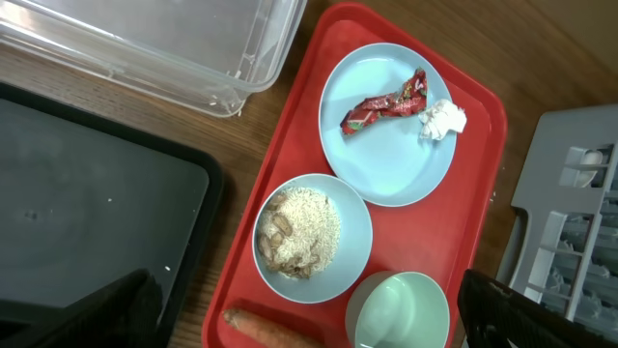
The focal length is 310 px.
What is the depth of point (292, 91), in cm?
32.5
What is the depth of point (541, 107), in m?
0.481
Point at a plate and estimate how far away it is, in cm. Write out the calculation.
Position in the image: (393, 164)
Edge pixels: (376, 43), (397, 206)
Apparent size = √((397 − 376)² + (206 − 43)²) = 164 px
Real size ≈ 18.4 cm
Depth = focal length × real size / apparent size = 310 × 18.4 / 164 = 34.8 cm
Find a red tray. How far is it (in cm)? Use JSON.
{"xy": [428, 231], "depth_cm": 39.4}
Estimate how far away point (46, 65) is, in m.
0.256
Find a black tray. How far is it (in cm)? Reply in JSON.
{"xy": [179, 189], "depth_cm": 28.9}
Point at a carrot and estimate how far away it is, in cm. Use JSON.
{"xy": [268, 333], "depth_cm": 29.6}
